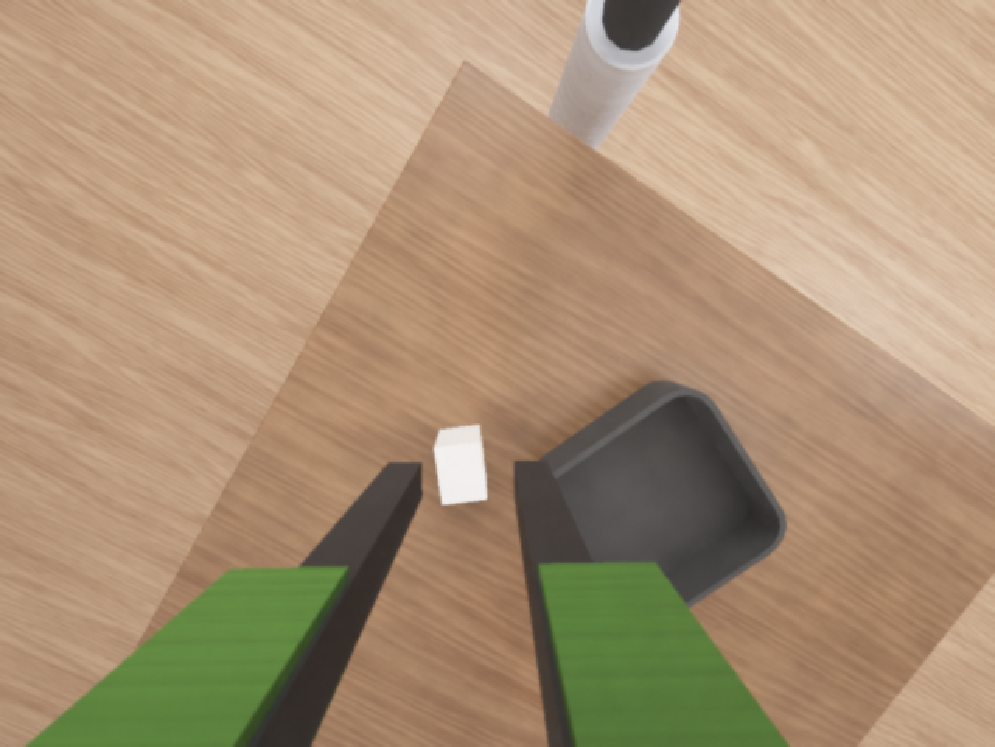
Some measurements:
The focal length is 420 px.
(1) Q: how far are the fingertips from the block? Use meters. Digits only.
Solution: 0.247
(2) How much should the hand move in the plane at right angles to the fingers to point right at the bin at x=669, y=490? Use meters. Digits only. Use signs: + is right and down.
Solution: [0.211, 0.118]
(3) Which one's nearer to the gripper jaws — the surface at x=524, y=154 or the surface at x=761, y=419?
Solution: surface at x=524, y=154
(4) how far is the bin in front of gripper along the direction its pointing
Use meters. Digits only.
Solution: 0.308
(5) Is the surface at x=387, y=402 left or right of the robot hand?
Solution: left
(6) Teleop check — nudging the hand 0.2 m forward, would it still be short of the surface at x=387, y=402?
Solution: yes
